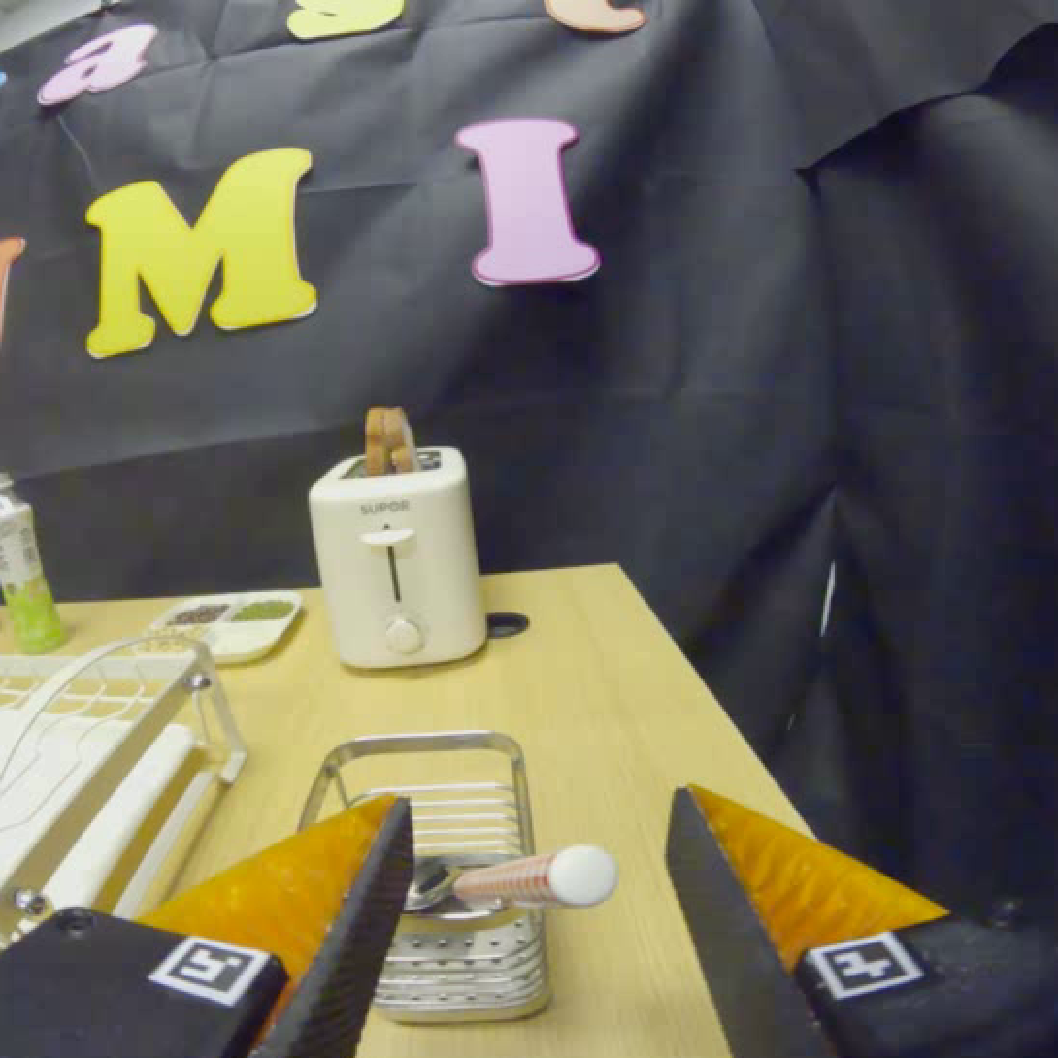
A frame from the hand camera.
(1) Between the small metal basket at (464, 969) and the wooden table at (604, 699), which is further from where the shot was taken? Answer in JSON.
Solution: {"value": "wooden table"}
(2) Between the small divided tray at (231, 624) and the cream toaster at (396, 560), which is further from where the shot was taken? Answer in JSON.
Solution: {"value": "small divided tray"}
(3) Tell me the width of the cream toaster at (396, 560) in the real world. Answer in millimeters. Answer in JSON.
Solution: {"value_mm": 124}
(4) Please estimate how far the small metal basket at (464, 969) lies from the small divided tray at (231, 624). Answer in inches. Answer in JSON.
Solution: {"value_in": 20.4}
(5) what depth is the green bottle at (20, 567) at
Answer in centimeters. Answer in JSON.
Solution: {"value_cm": 47.7}
